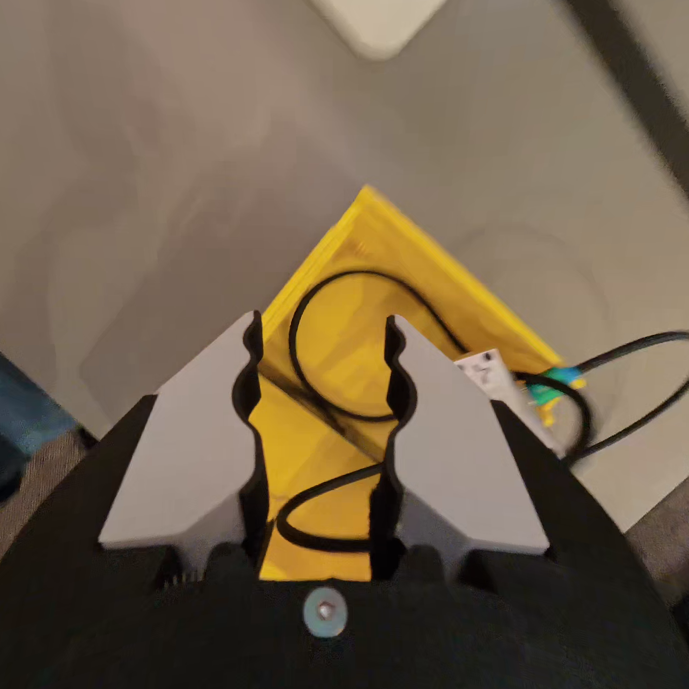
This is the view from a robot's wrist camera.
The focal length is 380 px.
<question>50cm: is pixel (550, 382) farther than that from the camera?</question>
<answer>nope</answer>
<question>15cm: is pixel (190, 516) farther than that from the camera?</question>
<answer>nope</answer>
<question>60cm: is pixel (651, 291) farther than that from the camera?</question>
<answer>nope</answer>
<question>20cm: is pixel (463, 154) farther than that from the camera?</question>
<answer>yep</answer>
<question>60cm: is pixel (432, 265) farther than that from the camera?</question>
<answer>nope</answer>
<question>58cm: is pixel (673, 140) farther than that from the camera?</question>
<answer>nope</answer>
